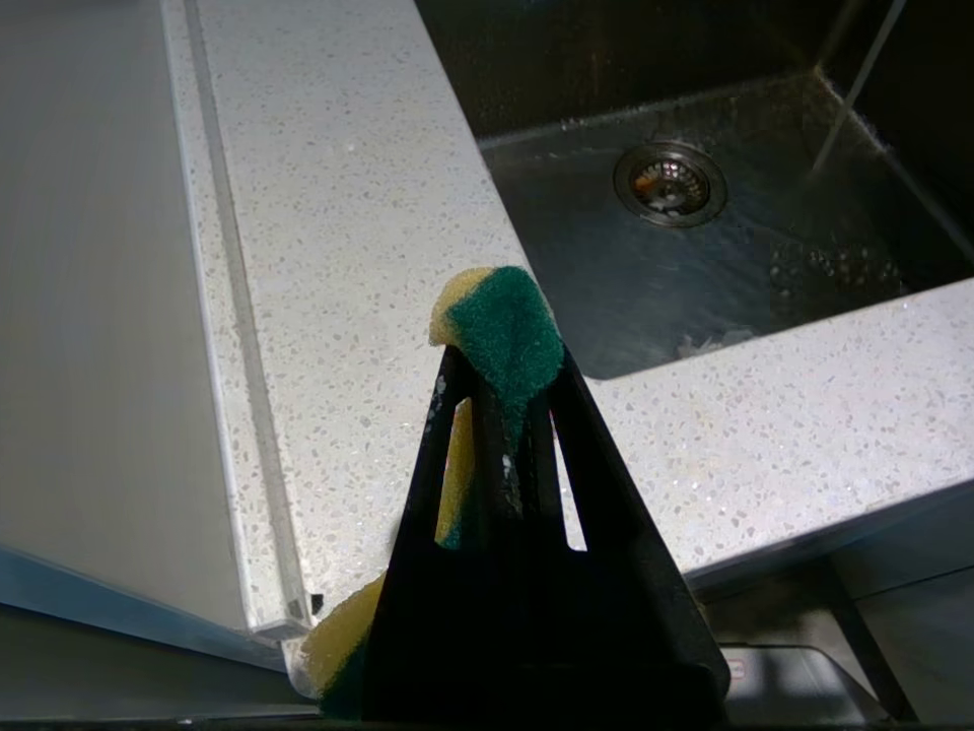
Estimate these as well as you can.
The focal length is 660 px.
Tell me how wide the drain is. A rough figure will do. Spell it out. one hundred twenty millimetres
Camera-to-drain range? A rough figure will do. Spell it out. seven hundred eleven millimetres
